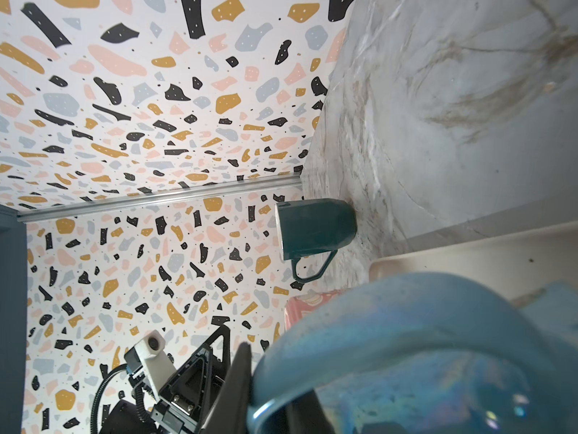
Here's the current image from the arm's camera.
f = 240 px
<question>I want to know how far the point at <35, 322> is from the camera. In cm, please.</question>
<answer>71.2cm.</answer>
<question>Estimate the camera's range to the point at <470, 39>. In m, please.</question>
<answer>0.155m.</answer>
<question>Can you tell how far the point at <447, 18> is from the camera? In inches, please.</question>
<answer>6.7in.</answer>
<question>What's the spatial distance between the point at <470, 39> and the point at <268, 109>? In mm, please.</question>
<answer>392mm.</answer>
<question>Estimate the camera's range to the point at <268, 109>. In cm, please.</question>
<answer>50.1cm.</answer>
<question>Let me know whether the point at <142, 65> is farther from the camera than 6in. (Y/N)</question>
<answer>Y.</answer>
